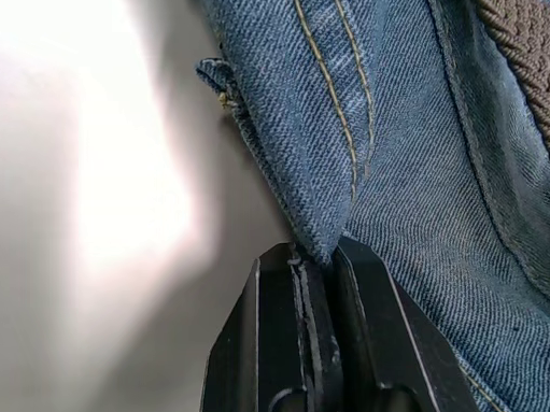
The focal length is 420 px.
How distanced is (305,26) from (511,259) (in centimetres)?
8.1

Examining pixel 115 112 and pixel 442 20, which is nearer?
pixel 115 112

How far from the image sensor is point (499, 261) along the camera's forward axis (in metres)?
0.11

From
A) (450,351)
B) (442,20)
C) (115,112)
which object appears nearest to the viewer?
(450,351)

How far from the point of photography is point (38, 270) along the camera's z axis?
7.6 centimetres

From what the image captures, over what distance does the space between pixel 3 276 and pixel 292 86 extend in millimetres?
60

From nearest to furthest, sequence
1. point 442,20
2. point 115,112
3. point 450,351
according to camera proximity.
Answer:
point 450,351, point 115,112, point 442,20

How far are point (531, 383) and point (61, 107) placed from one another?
11.2 centimetres

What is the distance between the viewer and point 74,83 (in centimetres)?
8.0

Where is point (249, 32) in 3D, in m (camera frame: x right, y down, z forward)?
(-0.004, -0.029, 0.072)

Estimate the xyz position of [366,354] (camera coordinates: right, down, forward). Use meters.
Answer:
(0.013, 0.021, 0.059)

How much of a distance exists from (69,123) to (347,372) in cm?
6.6

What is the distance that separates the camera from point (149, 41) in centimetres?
8.8

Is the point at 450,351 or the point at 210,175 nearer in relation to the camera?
the point at 450,351

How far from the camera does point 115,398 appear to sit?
0.08 metres

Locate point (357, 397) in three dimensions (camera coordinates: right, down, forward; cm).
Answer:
(1.2, 2.8, 6.0)

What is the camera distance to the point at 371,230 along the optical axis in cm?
9.9

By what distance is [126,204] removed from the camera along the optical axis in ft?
0.28

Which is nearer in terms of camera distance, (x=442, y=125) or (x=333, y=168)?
(x=333, y=168)

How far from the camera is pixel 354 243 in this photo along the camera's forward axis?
0.08 m

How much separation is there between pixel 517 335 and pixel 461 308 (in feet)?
0.05

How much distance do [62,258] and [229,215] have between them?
0.112 ft

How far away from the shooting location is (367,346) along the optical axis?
60 millimetres
